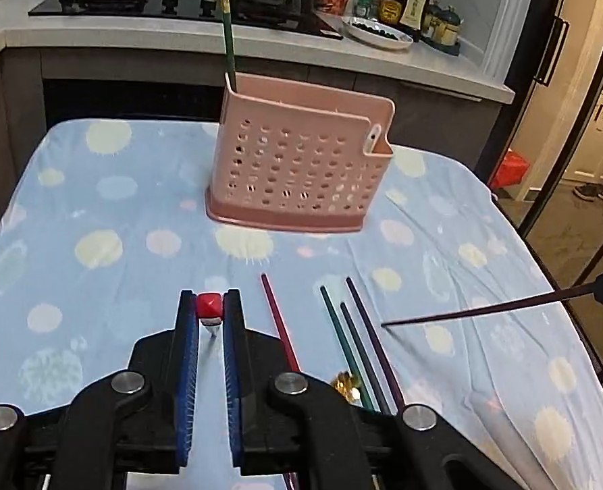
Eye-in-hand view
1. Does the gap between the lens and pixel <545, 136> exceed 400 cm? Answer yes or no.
no
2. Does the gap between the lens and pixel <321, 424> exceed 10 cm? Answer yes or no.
no
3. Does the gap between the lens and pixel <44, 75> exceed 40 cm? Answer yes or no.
yes
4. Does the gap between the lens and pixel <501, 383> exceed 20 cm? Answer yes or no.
yes
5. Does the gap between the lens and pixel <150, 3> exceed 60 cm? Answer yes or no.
yes
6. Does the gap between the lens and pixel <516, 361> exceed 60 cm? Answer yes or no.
no
